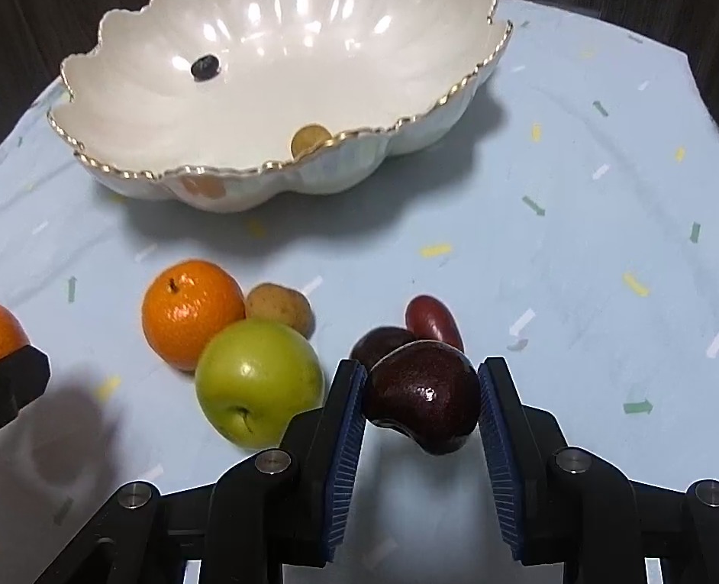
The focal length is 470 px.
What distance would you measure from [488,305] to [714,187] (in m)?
0.167

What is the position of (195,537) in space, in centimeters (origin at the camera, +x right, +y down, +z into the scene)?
(-2.9, 4.1, 6.8)

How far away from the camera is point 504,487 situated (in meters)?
0.080

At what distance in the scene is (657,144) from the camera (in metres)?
0.242

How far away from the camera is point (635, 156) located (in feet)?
0.786

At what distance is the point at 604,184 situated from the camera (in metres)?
0.231

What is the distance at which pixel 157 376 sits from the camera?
19.7 centimetres

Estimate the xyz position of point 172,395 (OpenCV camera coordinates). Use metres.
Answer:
(-0.082, 0.046, 0.193)

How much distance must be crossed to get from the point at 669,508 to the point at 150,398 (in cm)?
19.5

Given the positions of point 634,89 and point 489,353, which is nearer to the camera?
point 489,353

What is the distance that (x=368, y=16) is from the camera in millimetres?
315

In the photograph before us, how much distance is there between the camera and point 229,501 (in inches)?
2.72

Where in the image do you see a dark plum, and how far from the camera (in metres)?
(423,396), 0.105 metres

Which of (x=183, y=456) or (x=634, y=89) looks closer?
(x=183, y=456)

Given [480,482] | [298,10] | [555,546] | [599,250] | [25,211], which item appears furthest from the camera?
[298,10]

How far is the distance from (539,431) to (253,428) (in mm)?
101

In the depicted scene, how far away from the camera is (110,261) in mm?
233

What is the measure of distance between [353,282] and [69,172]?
22.2 cm
